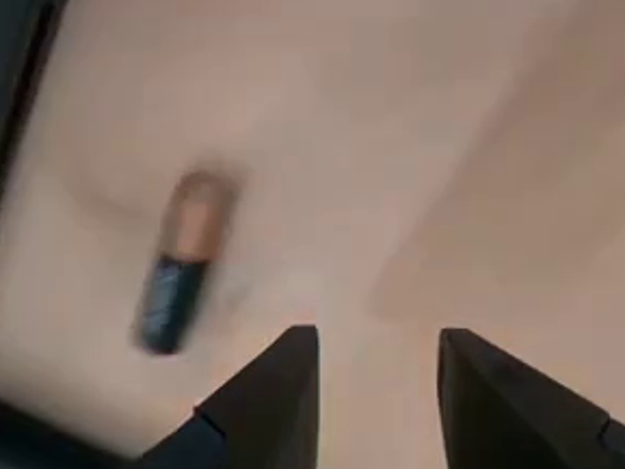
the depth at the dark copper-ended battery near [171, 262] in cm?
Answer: 18.2 centimeters
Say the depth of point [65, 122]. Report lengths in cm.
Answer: 17.1 centimeters
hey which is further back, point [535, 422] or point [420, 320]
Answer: point [420, 320]
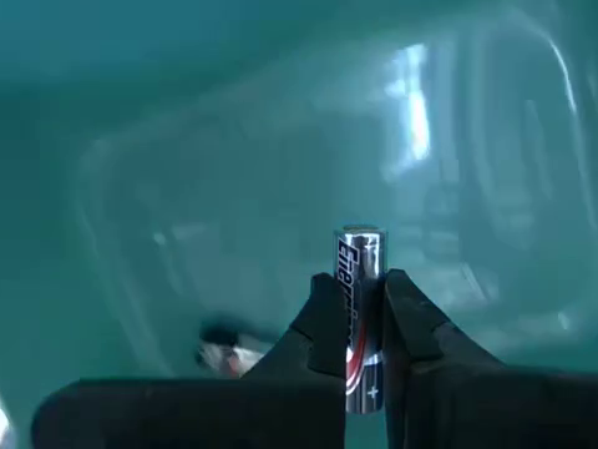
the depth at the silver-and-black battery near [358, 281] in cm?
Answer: 9.5 centimeters
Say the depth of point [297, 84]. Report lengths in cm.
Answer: 13.1 centimeters
